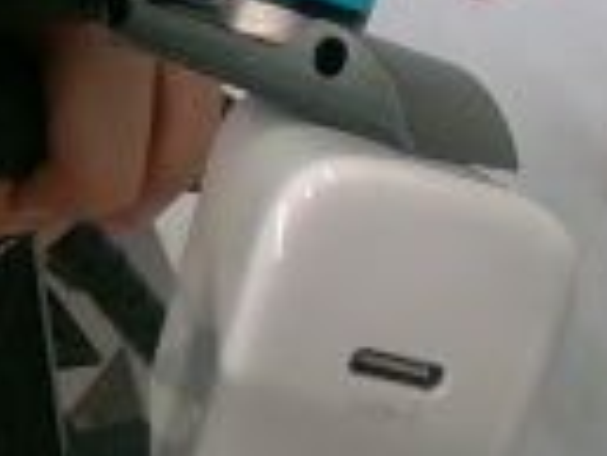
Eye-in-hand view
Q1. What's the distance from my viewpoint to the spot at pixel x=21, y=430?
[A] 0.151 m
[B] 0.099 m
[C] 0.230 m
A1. B

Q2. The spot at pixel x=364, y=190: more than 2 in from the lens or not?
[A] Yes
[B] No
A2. A

